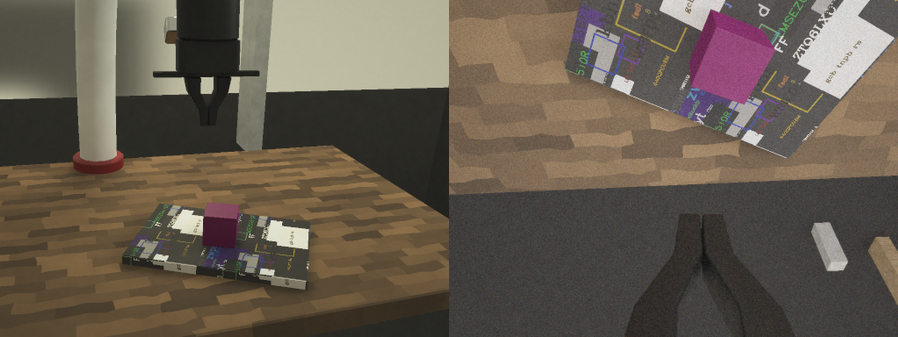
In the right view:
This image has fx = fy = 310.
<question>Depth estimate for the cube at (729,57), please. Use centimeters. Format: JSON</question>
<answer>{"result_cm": 20.4}</answer>
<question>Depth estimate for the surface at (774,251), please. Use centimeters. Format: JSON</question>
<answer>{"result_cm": 189.7}</answer>
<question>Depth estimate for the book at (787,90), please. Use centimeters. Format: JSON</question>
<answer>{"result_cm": 26.5}</answer>
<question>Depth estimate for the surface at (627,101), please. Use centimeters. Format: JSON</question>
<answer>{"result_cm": 28.7}</answer>
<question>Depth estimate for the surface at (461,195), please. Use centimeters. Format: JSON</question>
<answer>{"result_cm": 159.0}</answer>
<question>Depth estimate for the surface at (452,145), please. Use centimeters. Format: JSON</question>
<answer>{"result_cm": 32.1}</answer>
